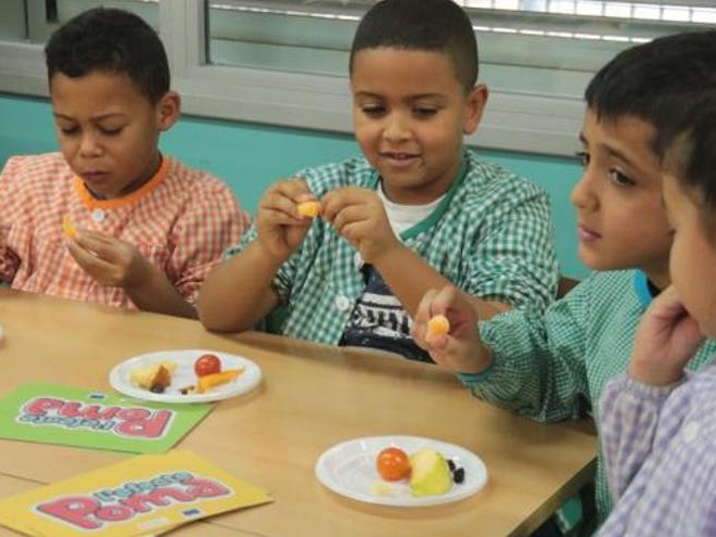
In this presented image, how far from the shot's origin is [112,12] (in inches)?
94.2

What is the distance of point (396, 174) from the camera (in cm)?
200

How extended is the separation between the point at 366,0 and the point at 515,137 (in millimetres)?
590

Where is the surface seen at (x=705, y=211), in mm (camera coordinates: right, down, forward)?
(299, -49, 1114)

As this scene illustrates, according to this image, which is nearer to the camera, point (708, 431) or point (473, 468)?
point (708, 431)

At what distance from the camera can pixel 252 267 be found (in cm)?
197

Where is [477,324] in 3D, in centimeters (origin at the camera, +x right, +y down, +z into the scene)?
(15, 7, 164)

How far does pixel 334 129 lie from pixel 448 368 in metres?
1.44

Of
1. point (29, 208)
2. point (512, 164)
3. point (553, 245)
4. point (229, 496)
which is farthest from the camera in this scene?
point (512, 164)

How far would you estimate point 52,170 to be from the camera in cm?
243

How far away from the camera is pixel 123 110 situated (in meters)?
2.26

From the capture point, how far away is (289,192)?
1.88 meters

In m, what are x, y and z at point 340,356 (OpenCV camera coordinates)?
(-0.03, 0.13, 1.85)

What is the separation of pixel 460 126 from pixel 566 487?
751 millimetres

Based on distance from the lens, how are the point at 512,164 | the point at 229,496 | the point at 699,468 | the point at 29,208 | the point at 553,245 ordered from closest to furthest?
the point at 699,468
the point at 229,496
the point at 553,245
the point at 29,208
the point at 512,164

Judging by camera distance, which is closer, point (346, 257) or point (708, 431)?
point (708, 431)

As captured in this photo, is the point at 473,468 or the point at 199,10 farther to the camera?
the point at 199,10

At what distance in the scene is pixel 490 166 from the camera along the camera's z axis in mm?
2102

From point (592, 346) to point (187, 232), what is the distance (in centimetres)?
89

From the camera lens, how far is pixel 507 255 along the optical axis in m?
1.94

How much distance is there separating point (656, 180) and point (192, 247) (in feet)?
3.51

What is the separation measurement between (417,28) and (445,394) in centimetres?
61

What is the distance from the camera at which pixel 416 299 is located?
182cm
